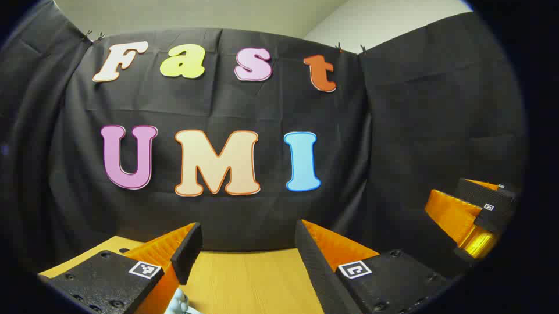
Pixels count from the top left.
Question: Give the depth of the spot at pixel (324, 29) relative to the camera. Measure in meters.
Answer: 1.648 meters.

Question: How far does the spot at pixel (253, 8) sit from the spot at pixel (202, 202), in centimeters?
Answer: 232.9 centimeters.

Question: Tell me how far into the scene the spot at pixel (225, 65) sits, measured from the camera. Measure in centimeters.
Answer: 76.7 centimeters.

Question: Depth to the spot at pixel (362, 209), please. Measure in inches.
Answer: 35.2 inches.

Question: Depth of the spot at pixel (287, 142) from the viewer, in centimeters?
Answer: 81.3 centimeters.

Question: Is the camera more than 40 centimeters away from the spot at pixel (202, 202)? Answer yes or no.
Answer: Yes.

